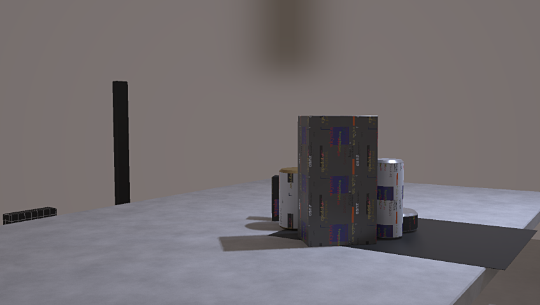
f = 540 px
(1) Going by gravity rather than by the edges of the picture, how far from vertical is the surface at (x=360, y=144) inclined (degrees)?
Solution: approximately 0 deg
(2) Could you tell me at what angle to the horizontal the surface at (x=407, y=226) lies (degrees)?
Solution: approximately 90 deg
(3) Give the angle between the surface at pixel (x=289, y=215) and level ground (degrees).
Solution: approximately 90 deg
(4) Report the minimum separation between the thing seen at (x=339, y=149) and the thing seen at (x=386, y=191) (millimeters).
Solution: approximately 11 mm
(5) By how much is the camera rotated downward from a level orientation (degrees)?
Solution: approximately 4 deg
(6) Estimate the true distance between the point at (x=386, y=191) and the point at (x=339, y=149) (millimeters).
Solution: approximately 118 mm
